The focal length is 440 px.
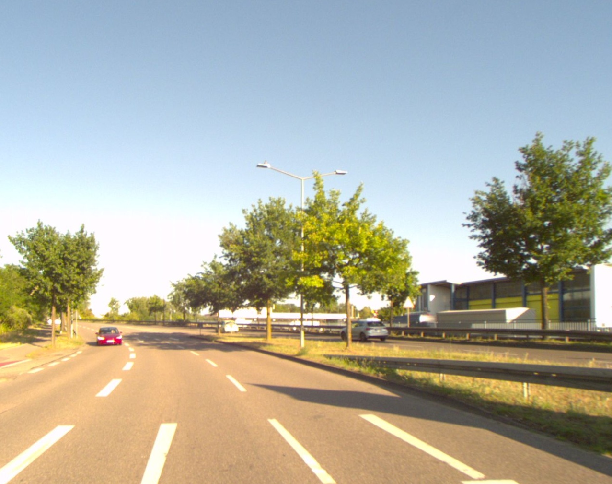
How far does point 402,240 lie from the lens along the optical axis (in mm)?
21037

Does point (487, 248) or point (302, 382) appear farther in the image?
point (487, 248)

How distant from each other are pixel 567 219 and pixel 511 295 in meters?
23.4

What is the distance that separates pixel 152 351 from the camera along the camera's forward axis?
79.4ft

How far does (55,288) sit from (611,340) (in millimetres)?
27581

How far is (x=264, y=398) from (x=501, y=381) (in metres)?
4.38

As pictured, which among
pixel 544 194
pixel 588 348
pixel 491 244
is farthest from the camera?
pixel 491 244

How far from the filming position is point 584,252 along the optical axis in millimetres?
24199

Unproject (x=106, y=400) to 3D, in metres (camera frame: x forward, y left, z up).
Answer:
(8.69, 4.47, -3.49)

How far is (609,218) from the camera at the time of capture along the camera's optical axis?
23968 millimetres

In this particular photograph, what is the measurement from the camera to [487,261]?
26.2m

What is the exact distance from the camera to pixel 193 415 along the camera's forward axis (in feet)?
24.5

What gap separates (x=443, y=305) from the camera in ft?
164

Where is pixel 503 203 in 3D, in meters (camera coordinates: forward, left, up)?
(24.14, -8.91, 1.56)

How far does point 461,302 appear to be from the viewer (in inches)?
1949

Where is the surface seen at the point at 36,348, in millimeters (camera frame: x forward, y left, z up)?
(24740, 17530, -6654)

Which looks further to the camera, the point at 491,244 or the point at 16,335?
the point at 16,335

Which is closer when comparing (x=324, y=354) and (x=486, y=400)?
(x=486, y=400)

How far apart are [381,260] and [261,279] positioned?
12.7 m

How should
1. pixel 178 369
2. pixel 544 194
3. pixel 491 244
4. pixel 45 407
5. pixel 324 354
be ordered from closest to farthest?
1. pixel 45 407
2. pixel 178 369
3. pixel 324 354
4. pixel 544 194
5. pixel 491 244

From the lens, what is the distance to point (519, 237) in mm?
24035

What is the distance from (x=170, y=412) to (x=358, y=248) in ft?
43.9

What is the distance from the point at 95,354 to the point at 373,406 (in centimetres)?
1992
